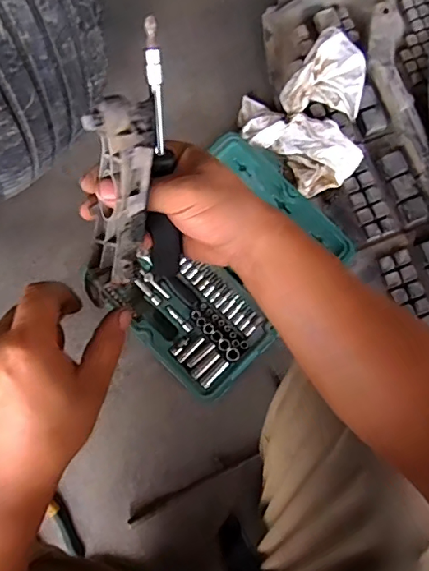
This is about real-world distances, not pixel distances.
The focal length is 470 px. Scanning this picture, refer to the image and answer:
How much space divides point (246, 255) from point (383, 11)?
726 millimetres

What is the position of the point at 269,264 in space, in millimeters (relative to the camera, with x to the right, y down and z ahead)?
(40, -15, 335)

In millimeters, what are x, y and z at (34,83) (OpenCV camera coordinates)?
(-164, -184, 437)

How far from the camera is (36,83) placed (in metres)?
0.441

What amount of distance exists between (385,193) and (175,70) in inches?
17.25

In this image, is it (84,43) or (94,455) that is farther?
(94,455)

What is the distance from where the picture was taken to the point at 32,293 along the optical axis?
0.280m

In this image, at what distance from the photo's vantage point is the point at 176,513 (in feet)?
2.344

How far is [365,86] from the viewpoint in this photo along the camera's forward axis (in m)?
0.803

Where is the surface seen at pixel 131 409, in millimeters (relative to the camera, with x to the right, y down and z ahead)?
(-127, 192, 731)

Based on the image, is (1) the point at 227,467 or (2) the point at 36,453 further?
(1) the point at 227,467

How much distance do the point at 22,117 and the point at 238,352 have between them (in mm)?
429

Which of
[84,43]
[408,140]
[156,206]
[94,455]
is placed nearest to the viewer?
[156,206]

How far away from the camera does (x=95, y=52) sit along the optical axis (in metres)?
0.489

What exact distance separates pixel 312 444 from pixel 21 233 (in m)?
0.558

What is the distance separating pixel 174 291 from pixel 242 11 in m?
0.534

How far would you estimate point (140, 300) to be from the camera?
735 mm

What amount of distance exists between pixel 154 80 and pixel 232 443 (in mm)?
573

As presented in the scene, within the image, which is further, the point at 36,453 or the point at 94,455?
the point at 94,455

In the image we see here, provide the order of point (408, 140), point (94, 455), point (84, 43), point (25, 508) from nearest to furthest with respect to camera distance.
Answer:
1. point (25, 508)
2. point (84, 43)
3. point (94, 455)
4. point (408, 140)

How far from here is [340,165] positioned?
762mm

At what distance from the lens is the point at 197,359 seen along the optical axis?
28.13 inches

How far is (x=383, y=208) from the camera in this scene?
2.560 ft
